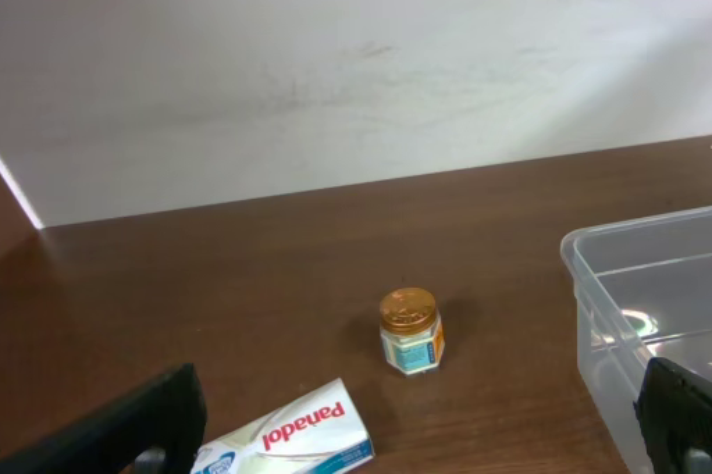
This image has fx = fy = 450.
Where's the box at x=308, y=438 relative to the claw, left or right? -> Easy: left.
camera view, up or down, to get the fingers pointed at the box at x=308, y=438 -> In the picture, down.
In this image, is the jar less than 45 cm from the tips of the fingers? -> Yes.
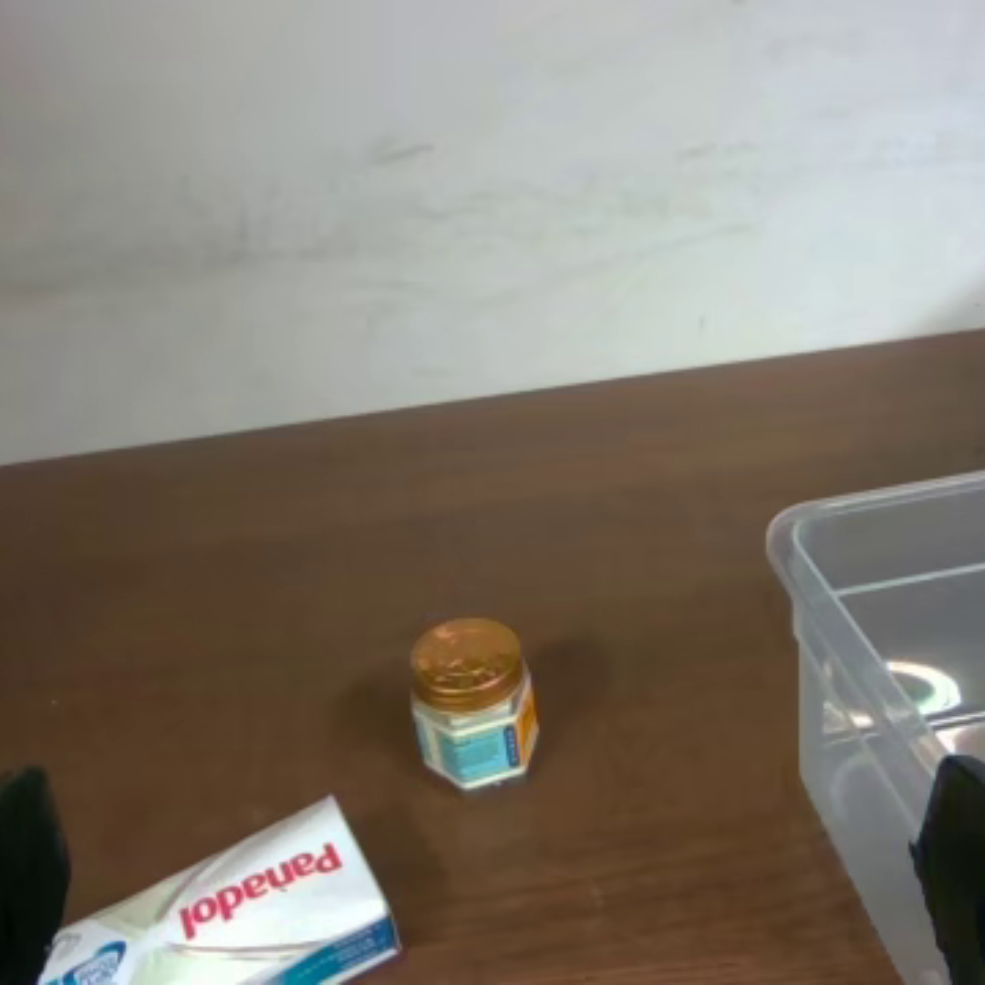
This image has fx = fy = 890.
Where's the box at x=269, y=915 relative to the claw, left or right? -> Easy: left.
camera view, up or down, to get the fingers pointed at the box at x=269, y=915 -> In the picture, down.
